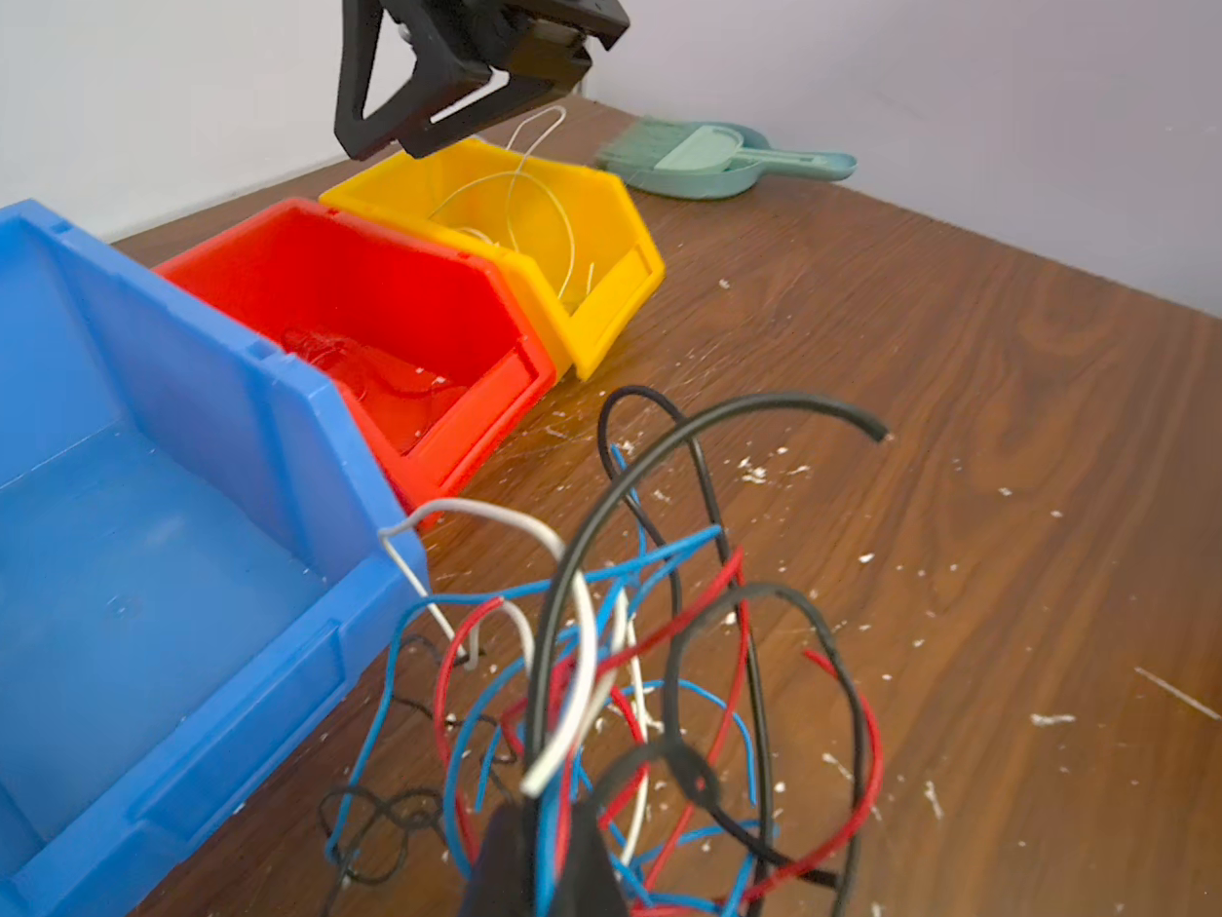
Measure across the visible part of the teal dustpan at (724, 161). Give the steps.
True span ≈ 21.7 cm
Edges: (600, 155), (855, 168)
Span in the image = sqrt((855 - 600)^2 + (168 - 155)^2) = 255 px
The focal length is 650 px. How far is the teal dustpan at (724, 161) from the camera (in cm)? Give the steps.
Distance = focal length * true span / span in the image = 650 * 21.7 / 255 = 55.3 cm
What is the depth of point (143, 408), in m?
0.333
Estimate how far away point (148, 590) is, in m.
0.289
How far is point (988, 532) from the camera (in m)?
0.327
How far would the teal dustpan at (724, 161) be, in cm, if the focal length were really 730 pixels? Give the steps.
Distance = focal length * true span / span in the image = 730 * 21.7 / 255 = 62.1 cm
